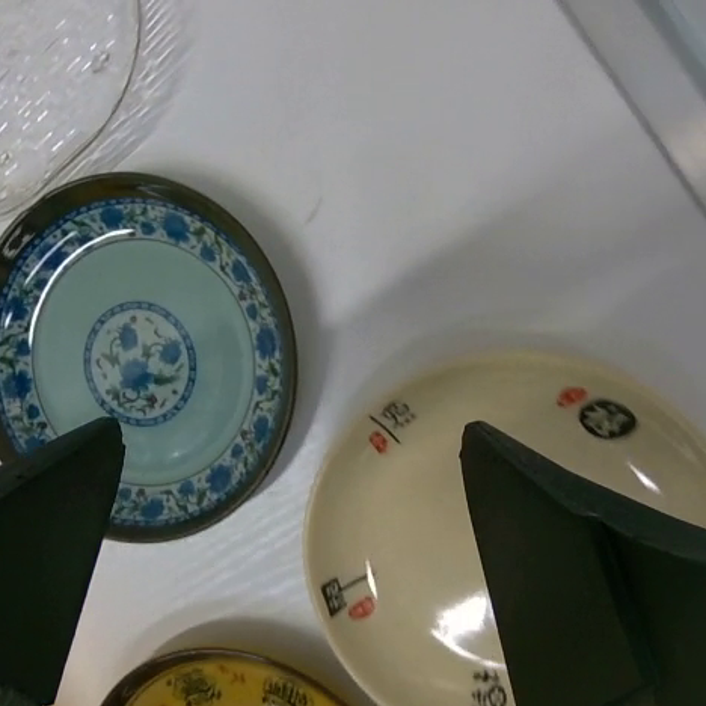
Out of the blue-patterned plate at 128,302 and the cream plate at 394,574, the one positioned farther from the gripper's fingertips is the blue-patterned plate.
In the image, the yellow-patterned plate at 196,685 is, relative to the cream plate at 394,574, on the left.
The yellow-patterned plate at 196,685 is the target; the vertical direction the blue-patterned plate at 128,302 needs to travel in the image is down.
